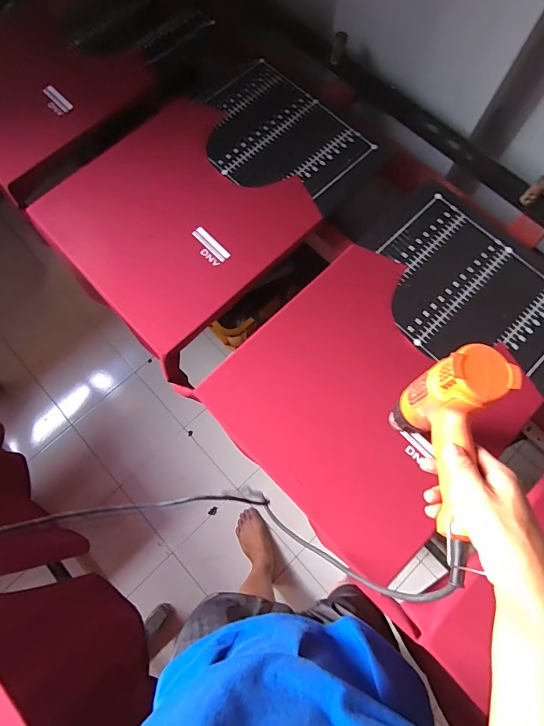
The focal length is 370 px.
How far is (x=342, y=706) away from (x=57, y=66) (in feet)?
3.924

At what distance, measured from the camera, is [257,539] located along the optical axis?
1309 mm

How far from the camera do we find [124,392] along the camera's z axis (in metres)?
1.538

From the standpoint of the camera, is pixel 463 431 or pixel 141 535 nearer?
pixel 463 431

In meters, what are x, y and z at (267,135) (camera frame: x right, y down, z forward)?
(-0.009, -0.458, 0.752)

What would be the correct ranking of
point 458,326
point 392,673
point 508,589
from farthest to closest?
point 458,326 → point 392,673 → point 508,589

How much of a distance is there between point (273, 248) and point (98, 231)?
0.316 meters

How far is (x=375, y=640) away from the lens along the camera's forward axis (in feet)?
1.670

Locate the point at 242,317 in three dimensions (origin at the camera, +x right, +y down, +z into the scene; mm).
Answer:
(-102, -160, 1305)

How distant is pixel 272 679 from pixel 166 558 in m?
1.122

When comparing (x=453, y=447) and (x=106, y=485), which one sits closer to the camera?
(x=453, y=447)

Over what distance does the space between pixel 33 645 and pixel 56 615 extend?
52 millimetres

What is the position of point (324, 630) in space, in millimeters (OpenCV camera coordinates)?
(79, 403, 563)

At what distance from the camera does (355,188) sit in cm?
75.5

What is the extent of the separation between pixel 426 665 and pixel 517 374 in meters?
0.691

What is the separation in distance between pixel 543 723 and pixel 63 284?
1876 millimetres

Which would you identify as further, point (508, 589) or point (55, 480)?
point (55, 480)

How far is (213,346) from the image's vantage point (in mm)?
1287

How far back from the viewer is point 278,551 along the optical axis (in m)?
1.325

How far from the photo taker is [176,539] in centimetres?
137.3

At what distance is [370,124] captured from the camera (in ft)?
2.770

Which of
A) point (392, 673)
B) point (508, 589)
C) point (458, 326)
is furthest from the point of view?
point (458, 326)

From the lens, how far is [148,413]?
151.4 centimetres
